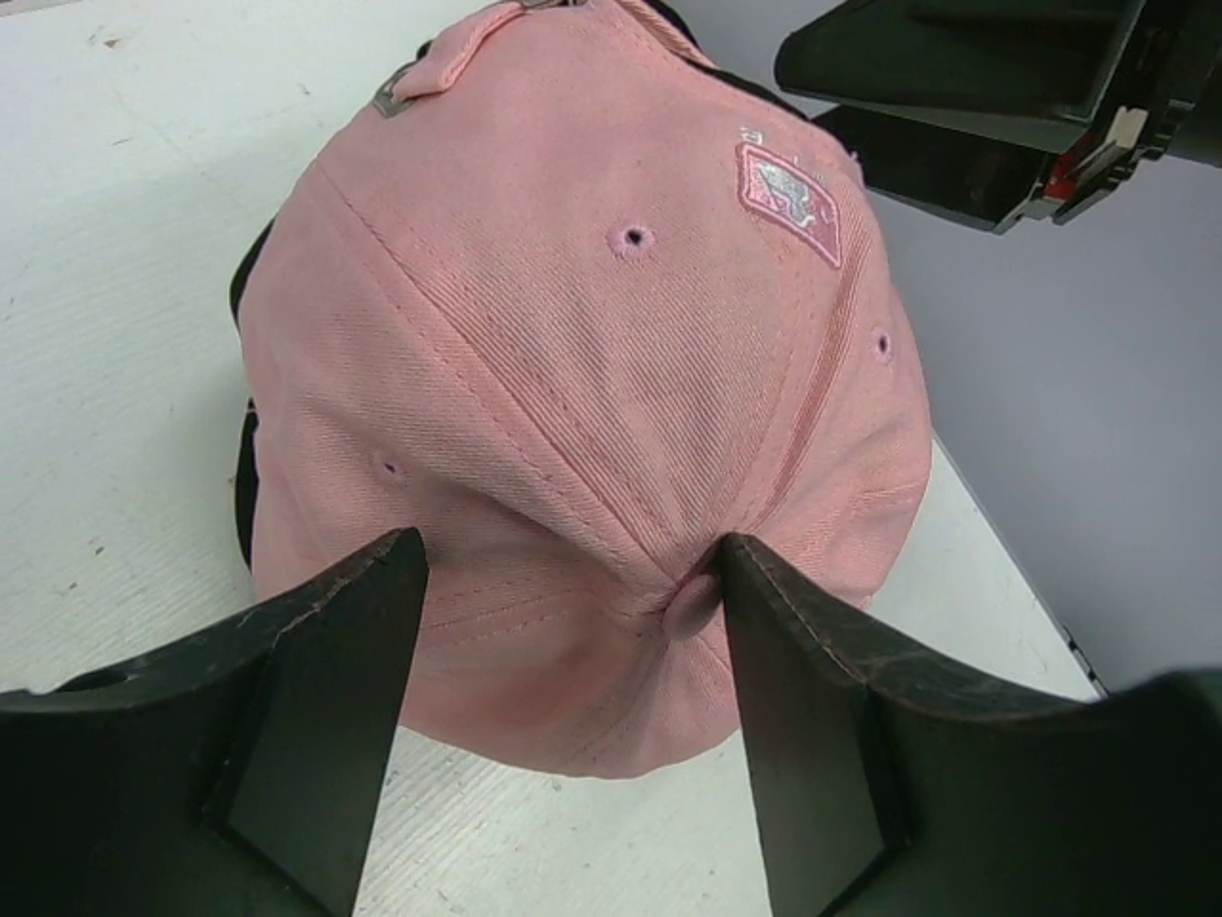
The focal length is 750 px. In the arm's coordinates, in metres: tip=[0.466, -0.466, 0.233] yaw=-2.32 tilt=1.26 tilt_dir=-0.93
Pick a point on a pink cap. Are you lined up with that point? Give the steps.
Pink cap: pixel (575, 325)
Where the gripper would land, going straight down: (569, 549)
Error right in the image ≈ -0.013 m
Error up in the image ≈ 0.033 m
Image right, in the arm's axes = (cos(yaw), sin(yaw)) = (cos(-2.32), sin(-2.32)) = (-0.681, -0.732)
Image up, in the arm's axes = (-sin(yaw), cos(yaw)) = (0.732, -0.681)
Move = error right * image right + error up * image up = -0.013 * (-0.681, -0.732) + 0.033 * (0.732, -0.681) = (0.033, -0.013) m
Goal = tip + move = (0.466, -0.466) + (0.033, -0.013) = (0.499, -0.479) m
Distance to move = sqrt(0.033^2 + (-0.013)^2) = 0.035 m
Lined up (within 0.02 m)? 0.035 >= 0.02, so no
